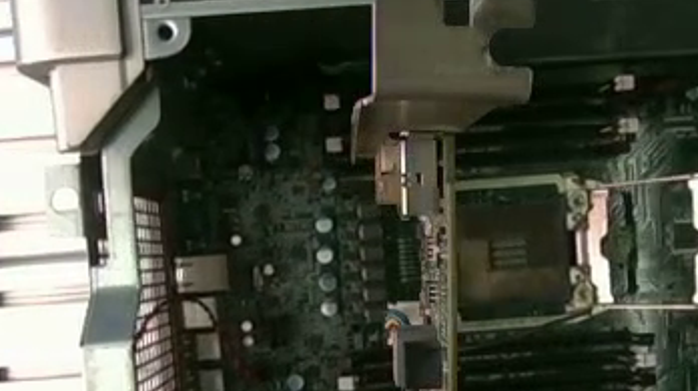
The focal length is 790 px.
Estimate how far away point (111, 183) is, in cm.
26.1
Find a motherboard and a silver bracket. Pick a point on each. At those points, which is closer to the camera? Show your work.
Motherboard: pixel (622, 389), depth ≈ 40.0 cm
Silver bracket: pixel (75, 29), depth ≈ 24.4 cm
Depths: 24.4 < 40.0
Closer: silver bracket
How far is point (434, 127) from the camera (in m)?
0.140
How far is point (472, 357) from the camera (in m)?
0.400
